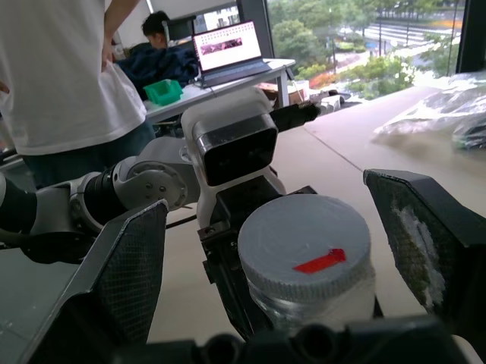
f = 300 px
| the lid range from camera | 0.090 meters |
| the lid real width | 0.039 meters |
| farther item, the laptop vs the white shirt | The laptop |
